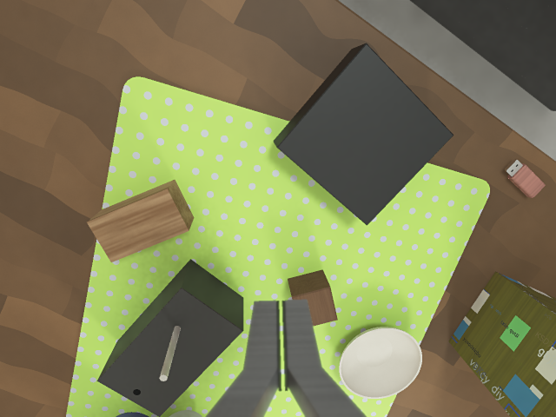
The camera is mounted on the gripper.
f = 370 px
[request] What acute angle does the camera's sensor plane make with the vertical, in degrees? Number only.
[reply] 72
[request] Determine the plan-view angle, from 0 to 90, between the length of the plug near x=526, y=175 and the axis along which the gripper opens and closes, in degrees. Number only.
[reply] 41
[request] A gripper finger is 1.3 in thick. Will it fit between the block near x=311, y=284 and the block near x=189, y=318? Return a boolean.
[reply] True
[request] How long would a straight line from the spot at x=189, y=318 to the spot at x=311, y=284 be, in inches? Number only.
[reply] 4.4
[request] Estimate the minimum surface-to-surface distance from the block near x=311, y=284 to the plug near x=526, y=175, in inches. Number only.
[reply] 7.6
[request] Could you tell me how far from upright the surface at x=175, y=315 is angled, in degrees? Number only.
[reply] 90
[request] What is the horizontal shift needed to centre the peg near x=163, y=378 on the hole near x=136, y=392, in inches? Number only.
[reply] 2.9
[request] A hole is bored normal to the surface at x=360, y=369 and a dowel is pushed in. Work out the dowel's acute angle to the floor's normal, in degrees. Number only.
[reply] 29
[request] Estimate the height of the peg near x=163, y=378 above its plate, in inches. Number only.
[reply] 2.2
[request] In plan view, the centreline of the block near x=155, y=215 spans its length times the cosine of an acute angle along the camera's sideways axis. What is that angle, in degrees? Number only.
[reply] 22
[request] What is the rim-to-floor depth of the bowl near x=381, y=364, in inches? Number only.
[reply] 0.8
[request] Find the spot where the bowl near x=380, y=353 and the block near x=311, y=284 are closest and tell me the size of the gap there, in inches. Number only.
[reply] 1.5
